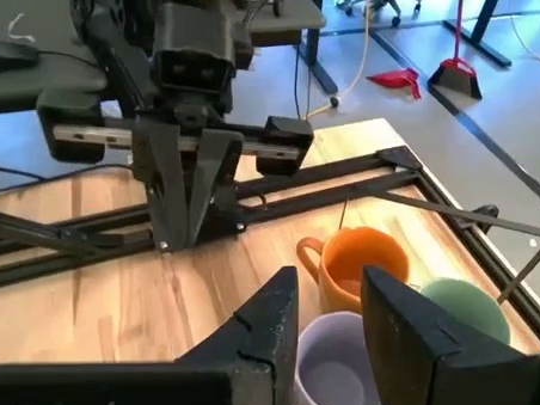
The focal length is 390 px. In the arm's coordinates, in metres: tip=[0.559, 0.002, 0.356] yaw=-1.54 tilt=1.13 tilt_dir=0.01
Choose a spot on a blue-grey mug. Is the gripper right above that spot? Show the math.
Blue-grey mug: at (330, 370)
Where the gripper would land: below the picture
Offset right in the picture ≈ 0.037 m
Offset up in the picture ≈ 0.096 m
Picture right, in the arm's axes = (cos(yaw), sin(yaw)) = (cos(-1.54), sin(-1.54)) = (0.031, -1.000)
Picture up, in the arm's axes = (-sin(yaw), cos(yaw)) = (1.000, 0.031)
Move = offset right × picture right + offset up × picture up = 0.037 × (0.031, -1.000) + 0.096 × (1.000, 0.031) = (0.097, -0.034) m
Target = tip + move = (0.559, 0.002) + (0.097, -0.034) = (0.656, -0.032) m
Distance to move = √(0.097² + (-0.034)²) = 0.103 m
Lined up (within 0.02 m)? 0.103 ≥ 0.02, so no
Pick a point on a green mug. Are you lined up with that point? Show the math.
Green mug: at (460, 304)
Where the gripper would land: below the picture
Offset right in the picture ≈ 0.156 m
Offset up in the picture ≈ 0.132 m
Picture right, in the arm's axes = (cos(yaw), sin(yaw)) = (cos(-1.54), sin(-1.54)) = (0.031, -1.000)
Picture up, in the arm's axes = (-sin(yaw), cos(yaw)) = (1.000, 0.031)
Move = offset right × picture right + offset up × picture up = 0.156 × (0.031, -1.000) + 0.132 × (1.000, 0.031) = (0.137, -0.152) m
Target = tip + move = (0.559, 0.002) + (0.137, -0.152) = (0.696, -0.150) m
Distance to move = √(0.137² + (-0.152)²) = 0.205 m
Lined up (within 0.02 m)? 0.205 ≥ 0.02, so no
